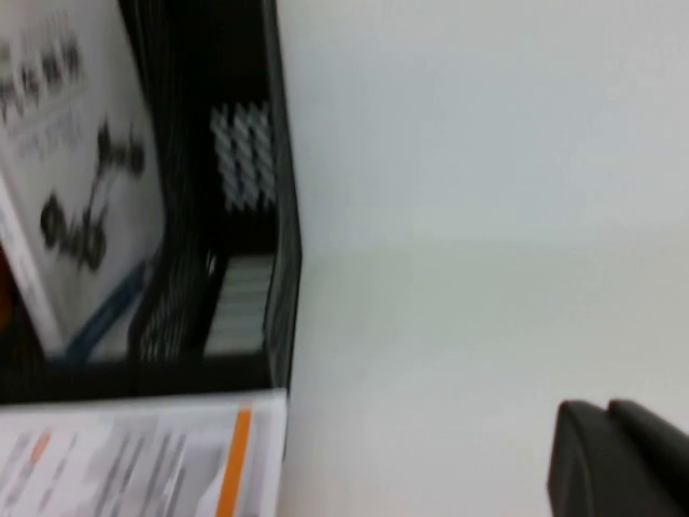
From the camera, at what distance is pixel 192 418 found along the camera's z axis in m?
0.354

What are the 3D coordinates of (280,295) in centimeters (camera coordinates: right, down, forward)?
(-4.4, 1.6, 45.7)

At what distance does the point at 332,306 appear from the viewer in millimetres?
562

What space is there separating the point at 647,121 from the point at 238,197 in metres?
0.383

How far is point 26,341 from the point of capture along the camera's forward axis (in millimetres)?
429

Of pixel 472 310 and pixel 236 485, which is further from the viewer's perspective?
pixel 472 310

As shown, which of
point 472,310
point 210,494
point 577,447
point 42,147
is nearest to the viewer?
point 577,447

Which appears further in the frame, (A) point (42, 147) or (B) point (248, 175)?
(B) point (248, 175)

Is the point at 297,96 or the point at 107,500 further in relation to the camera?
the point at 297,96

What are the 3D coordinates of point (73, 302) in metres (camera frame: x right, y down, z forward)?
(-0.183, 0.020, 0.449)

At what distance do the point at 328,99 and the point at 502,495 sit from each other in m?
0.356

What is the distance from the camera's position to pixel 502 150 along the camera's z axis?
2.012 feet

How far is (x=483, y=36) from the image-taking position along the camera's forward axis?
562mm

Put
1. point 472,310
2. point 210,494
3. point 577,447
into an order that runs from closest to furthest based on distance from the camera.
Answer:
point 577,447 < point 210,494 < point 472,310

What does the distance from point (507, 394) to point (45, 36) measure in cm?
38.9

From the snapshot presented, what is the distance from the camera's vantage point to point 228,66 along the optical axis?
529 millimetres

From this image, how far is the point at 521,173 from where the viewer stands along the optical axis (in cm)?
62.4

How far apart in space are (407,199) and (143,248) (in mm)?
248

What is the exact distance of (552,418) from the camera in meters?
0.452

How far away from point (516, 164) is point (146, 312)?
1.237 ft

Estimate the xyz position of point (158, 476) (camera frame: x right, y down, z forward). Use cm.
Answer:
(-9.0, 10.0, 32.4)

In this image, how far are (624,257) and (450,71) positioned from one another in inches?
9.12

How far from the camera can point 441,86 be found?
581mm
